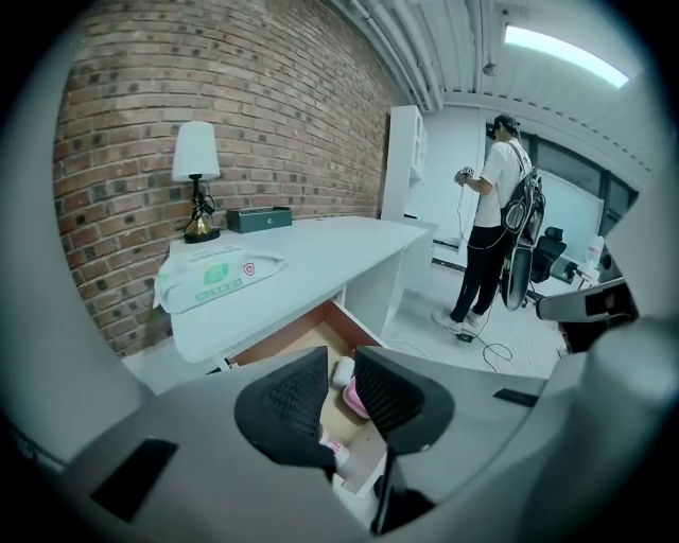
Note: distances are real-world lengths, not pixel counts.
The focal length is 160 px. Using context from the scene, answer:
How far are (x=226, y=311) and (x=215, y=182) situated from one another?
66.8cm

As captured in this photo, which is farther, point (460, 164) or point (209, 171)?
point (460, 164)

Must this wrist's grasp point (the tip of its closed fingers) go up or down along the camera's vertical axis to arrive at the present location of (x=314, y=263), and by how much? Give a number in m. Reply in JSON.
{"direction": "up", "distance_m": 0.064}

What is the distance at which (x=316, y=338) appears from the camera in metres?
0.48

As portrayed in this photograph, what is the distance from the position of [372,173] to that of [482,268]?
1398 mm

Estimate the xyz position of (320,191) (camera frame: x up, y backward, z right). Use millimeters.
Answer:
(543, -1061, -133)

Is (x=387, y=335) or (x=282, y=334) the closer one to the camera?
(x=282, y=334)

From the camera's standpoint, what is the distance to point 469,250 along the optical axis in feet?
3.67

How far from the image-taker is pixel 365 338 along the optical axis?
1.451 feet

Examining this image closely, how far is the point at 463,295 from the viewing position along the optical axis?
3.934ft

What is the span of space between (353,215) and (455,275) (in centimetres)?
211.9

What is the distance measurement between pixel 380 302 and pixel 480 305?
3.690 feet

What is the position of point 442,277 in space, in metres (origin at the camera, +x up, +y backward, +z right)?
(-0.142, -2.282, 1.629)

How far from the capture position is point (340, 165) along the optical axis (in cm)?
113.1

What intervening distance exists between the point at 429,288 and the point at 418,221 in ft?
2.99

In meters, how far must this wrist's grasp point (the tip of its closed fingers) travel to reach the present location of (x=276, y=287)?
0.19

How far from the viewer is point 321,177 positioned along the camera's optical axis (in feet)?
3.37

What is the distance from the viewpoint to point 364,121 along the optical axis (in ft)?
3.83

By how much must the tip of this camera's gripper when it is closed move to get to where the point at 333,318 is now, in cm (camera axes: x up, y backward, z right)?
(-10.9, -39.1, -2.8)

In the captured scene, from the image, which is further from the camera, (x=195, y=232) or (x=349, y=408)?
(x=195, y=232)

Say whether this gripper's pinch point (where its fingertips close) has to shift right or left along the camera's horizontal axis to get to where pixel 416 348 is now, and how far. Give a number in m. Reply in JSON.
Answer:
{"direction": "right", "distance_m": 0.581}

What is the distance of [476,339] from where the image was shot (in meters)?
1.15

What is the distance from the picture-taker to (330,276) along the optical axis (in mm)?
311

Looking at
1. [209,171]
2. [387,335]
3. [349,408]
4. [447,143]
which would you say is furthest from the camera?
[447,143]

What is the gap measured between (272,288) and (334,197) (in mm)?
1124

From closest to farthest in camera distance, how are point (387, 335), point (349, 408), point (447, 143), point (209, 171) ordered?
point (349, 408)
point (209, 171)
point (387, 335)
point (447, 143)

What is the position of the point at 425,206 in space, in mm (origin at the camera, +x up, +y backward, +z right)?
(1191, -2744, 1646)
